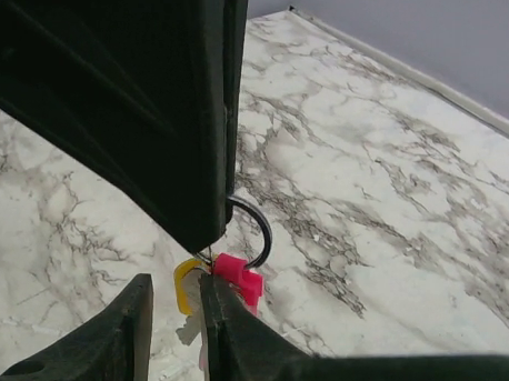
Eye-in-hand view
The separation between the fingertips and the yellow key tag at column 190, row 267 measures 11 mm.
